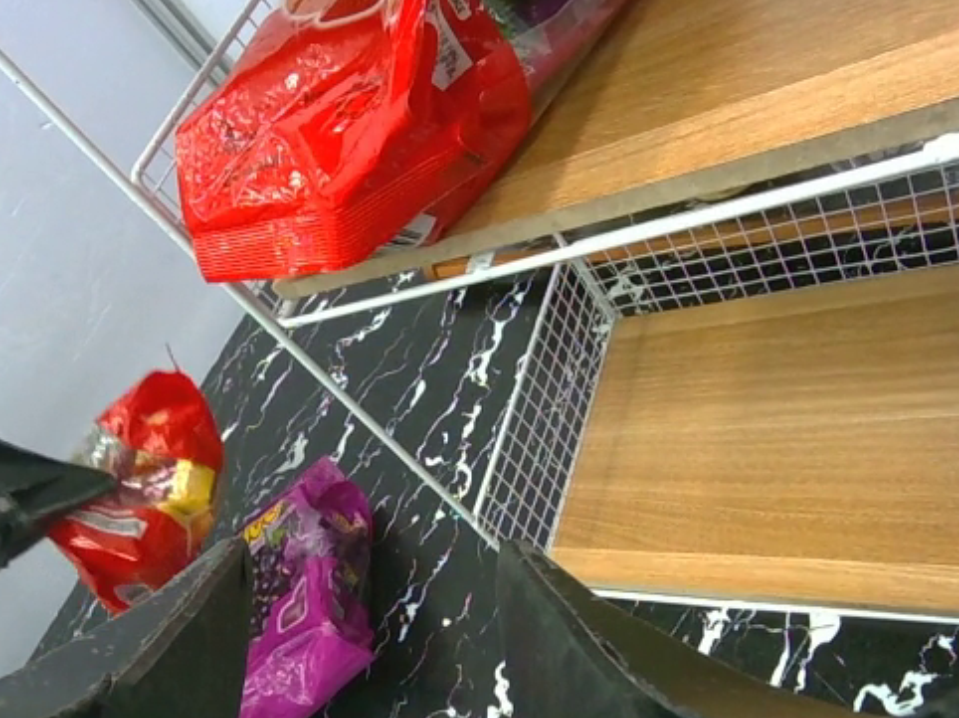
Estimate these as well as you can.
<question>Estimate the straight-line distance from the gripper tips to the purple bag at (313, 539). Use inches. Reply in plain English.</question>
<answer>Roughly 14.1 inches.</answer>
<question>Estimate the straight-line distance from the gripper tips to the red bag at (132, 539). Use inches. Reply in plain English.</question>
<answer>Roughly 14.8 inches.</answer>
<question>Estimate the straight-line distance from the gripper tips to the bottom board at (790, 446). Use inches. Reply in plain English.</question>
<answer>Roughly 12.8 inches.</answer>
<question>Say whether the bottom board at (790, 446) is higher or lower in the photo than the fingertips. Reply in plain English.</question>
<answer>The bottom board at (790, 446) is higher in the photo.</answer>
